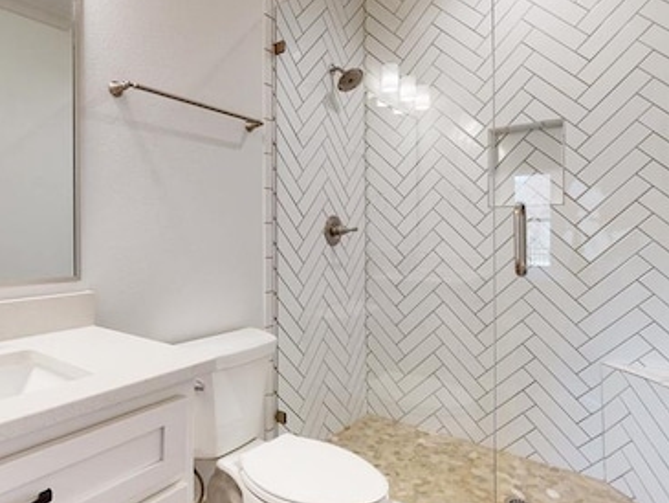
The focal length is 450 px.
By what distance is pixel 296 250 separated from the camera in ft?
6.81

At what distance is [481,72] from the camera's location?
2.27 m

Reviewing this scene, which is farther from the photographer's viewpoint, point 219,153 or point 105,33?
point 219,153

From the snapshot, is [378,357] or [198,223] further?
[378,357]

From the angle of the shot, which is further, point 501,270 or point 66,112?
point 501,270

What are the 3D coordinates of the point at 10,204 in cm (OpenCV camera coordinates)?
(-85, -12, 109)

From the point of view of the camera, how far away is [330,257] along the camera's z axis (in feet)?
7.50

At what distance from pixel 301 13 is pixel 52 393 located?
195 cm

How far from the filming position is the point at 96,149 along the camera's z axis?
1.27 meters

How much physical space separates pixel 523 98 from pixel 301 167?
3.71 feet

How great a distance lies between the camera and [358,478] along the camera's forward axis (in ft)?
4.13

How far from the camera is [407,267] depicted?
2.46 meters

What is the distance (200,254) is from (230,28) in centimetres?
89

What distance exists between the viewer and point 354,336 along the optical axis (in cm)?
244

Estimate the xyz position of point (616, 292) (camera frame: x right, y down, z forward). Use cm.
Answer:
(122, 17, 212)

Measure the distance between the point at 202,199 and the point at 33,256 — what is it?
61 centimetres

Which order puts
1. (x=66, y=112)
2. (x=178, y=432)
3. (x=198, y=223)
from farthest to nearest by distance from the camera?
(x=198, y=223), (x=66, y=112), (x=178, y=432)

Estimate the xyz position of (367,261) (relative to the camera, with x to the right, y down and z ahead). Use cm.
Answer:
(16, 5, 249)

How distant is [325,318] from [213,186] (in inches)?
36.4

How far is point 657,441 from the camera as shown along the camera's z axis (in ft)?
6.38

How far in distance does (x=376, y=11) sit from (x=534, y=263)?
1.57m

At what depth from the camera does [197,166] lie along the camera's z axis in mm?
1586

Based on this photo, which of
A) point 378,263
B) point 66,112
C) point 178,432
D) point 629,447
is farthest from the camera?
point 378,263
